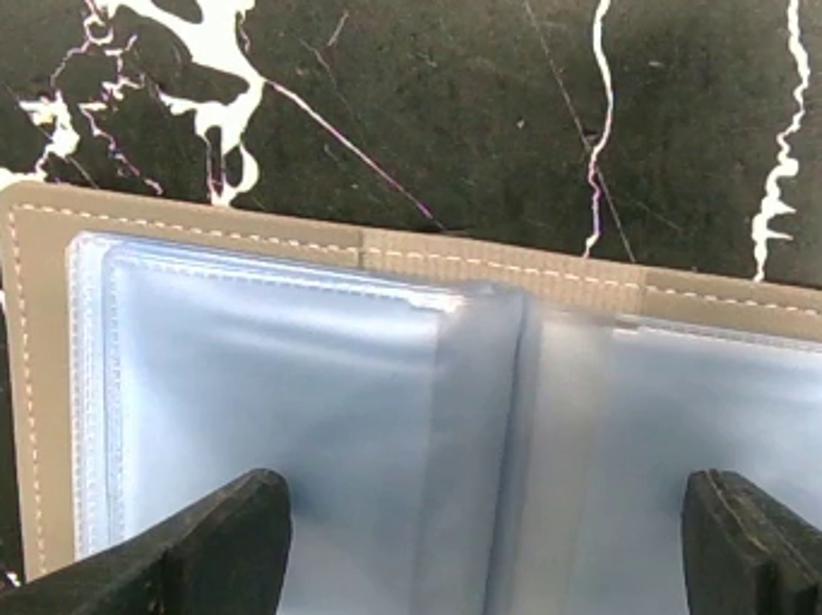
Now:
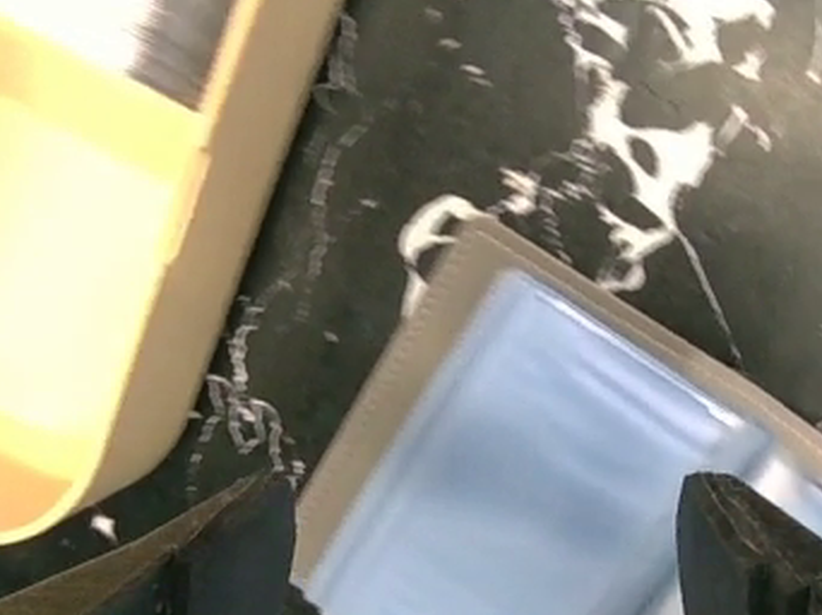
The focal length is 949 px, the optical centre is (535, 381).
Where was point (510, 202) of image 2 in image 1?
[55, 145]
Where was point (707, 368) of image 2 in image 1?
[399, 248]
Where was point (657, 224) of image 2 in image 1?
[237, 84]
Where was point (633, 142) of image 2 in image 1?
out of view
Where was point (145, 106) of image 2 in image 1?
out of view
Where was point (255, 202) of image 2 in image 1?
out of view
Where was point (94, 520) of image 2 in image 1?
out of view
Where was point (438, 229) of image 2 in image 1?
out of view
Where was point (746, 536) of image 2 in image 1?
on the gripper
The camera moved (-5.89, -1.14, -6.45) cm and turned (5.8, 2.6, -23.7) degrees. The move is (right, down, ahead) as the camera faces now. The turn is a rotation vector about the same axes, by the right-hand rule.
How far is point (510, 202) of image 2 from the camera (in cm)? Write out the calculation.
In image 1: (55, 145)
Lens distortion: small
Corrected for the turn = (55, 145) rotated by (-5.8, -2.6, 23.7) degrees = (132, 60)
Disparity in x = 132 - 510 = -378 px
Pixels from centre = 132 - 535 = -403 px
Depth = (focal length * move right - pixels from centre * move ahead) / disparity = (949 * (-5.89) - (-403) * (-6.45)) / (-378) = (-5589.61 - 2599.35) / (-378) = -8188.96 / (-378) = 21.7 cm
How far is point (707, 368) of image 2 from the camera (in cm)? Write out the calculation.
In image 1: (399, 248)
Lens distortion: small
Corrected for the turn = (399, 248) rotated by (-5.8, -2.6, 23.7) degrees = (403, 290)
Disparity in x = 403 - 707 = -304 px
Pixels from centre = 403 - 535 = -132 px
Depth = (focal length * move right - pixels from centre * move ahead) / disparity = (949 * (-5.89) - (-132) * (-6.45)) / (-304) = (-5589.61 - 851.4) / (-304) = -6441.01 / (-304) = 21.2 cm
